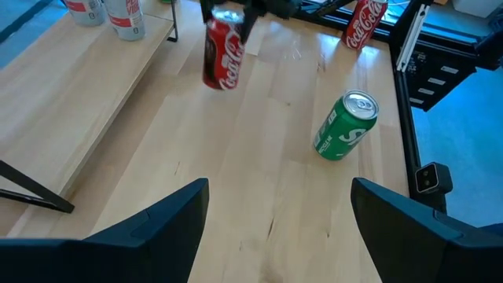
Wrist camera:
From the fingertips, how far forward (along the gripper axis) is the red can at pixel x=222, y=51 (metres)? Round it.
0.32m or so.
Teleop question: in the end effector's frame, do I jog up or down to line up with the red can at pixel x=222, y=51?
It's up.
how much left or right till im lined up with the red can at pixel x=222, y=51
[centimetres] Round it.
It's 6cm to the left.
